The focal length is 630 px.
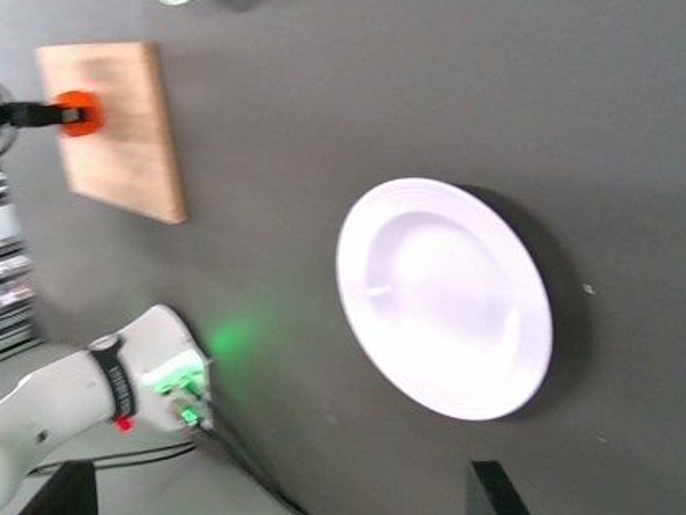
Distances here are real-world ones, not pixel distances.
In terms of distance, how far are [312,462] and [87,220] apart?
60.3 centimetres

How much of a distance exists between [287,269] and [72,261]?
696 millimetres

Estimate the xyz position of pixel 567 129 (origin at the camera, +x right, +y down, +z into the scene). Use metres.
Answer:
(0.156, -0.089, 0.445)

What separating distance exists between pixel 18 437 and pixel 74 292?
1.814ft

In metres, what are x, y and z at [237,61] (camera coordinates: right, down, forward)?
(-0.113, -0.210, 0.669)

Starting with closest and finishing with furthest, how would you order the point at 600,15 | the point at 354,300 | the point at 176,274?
the point at 600,15
the point at 354,300
the point at 176,274

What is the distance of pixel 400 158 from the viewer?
0.560 meters

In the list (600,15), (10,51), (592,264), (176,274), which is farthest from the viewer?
(10,51)

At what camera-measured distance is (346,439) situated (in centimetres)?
77.0

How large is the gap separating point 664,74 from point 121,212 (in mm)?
825

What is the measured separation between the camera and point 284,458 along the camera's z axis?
901 millimetres

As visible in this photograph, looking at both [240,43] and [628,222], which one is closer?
[628,222]

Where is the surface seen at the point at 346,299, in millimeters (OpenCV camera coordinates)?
(3, 41, 622)

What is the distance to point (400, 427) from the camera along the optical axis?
27.16 inches

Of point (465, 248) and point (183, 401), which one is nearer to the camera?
point (465, 248)

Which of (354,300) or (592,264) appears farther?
(354,300)

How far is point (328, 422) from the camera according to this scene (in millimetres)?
788

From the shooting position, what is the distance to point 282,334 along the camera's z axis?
2.599 feet

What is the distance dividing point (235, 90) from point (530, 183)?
0.357 meters

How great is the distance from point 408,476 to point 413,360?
0.183 meters

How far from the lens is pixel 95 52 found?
853 mm

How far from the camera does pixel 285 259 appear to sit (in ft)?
2.402

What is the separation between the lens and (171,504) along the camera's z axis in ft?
3.113
